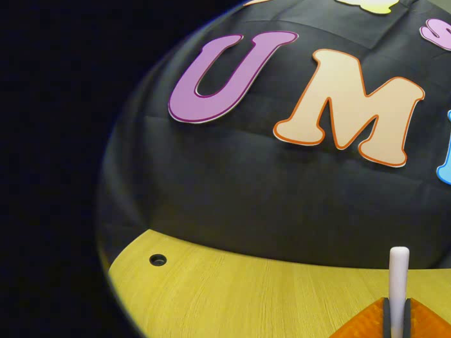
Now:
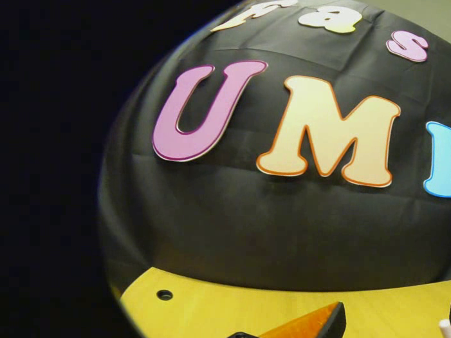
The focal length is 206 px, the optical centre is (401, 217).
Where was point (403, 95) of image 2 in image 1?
[430, 81]
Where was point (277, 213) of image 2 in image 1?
[287, 182]
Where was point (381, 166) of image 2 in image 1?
[397, 146]
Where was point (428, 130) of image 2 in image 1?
[449, 118]
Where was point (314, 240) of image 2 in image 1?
[319, 213]
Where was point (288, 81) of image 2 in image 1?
[317, 53]
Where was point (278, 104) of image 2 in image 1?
[304, 74]
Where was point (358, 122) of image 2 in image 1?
[381, 100]
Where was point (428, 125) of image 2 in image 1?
[450, 113]
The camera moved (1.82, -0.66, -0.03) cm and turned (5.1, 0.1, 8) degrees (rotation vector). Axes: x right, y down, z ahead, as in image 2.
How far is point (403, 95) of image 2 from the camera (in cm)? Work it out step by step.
Match in image 1: (430, 81)
Lens distortion: too large to triangulate
Depth by eye ≈ 56.4 cm
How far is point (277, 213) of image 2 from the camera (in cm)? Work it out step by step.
Match in image 1: (287, 182)
Lens distortion: too large to triangulate
Depth by eye ≈ 41.9 cm
